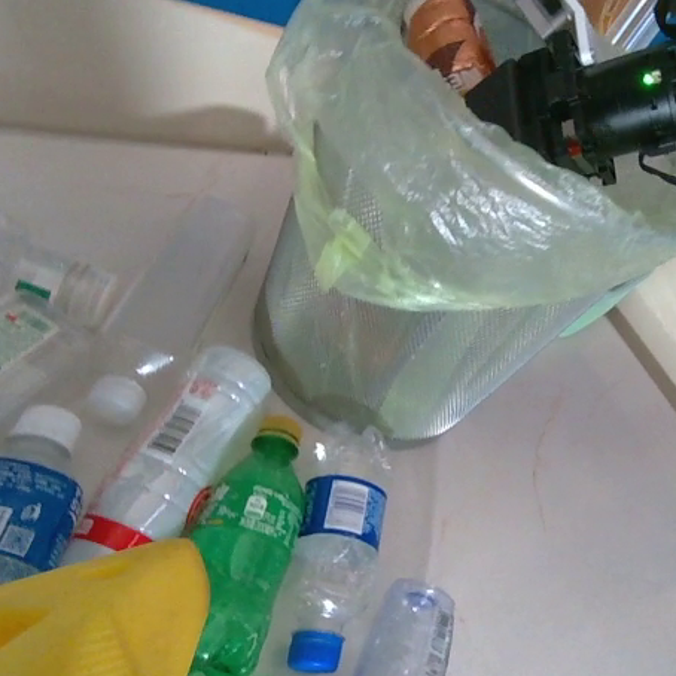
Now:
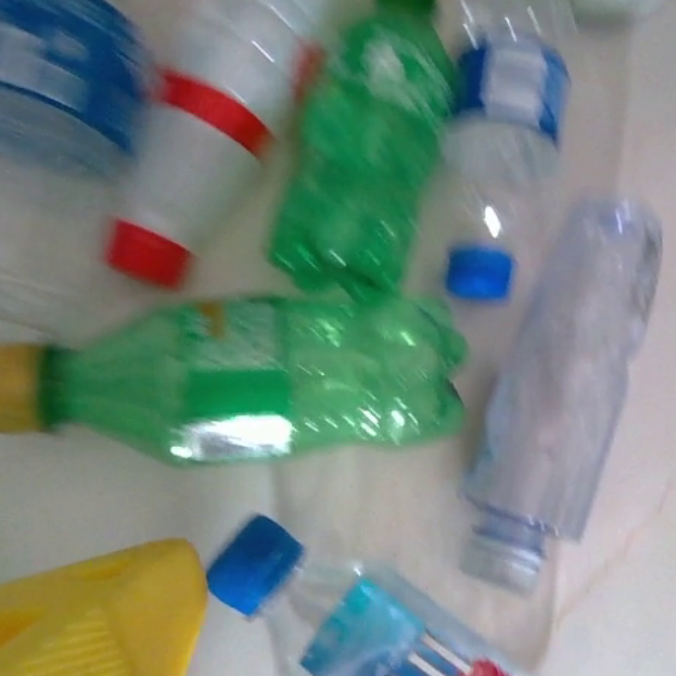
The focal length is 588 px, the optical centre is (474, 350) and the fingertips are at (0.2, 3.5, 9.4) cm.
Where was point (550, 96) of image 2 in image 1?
[372, 515]
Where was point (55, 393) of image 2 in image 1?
out of view
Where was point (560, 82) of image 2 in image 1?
[380, 502]
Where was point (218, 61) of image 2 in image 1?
[132, 508]
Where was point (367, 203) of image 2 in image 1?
[231, 609]
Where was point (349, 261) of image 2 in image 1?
[212, 654]
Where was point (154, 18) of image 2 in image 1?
[93, 485]
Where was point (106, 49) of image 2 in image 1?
[64, 510]
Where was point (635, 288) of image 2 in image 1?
[430, 658]
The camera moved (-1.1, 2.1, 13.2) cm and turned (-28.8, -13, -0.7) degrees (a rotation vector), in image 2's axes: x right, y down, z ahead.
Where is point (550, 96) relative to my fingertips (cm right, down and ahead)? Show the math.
In image 1: (372, 515)
Lens distortion: small
Without the rotation = (372, 515) rotated by (28.8, 13, 0.7) degrees = (510, 211)
Disparity in y = 211 - 96 = 115 px
Pixels from centre = 211 - 350 = -139 px
Depth = (focal length * move down - pixels from centre * move ahead) / disparity = (588 * 2.1 - (-139) * 13.2) / 115 = (1234.8 - (-1834.8)) / 115 = 3069.6 / 115 = 26.7 cm
Right of the camera = (x - centre x) * depth / focal length = (550 - 474) * 26.7 / 588 = 3.5 cm
Down from the camera = (y - centre y) * depth / focal length = (96 - 350) * 26.7 / 588 = -11.5 cm
From the fingertips = (right, down, depth) - fingertips = (3.5, -11.5, 26.7) - (0.2, 3.5, 9.4) = (3.3, -15.0, 17.3) cm
Would the fingertips close on that exact spot? no
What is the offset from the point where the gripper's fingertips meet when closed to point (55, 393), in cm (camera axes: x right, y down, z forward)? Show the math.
In image 1: out of view, so can't triangulate
Depth: about 18.8 cm
Right of the camera: about -13.6 cm
Down from the camera: about 1.4 cm
From the fingertips = (right, down, depth) - fingertips = (-13.6, 1.4, 18.8) - (0.2, 3.5, 9.4) = (-13.8, -2.1, 9.4) cm
Would the fingertips close on that exact spot? no
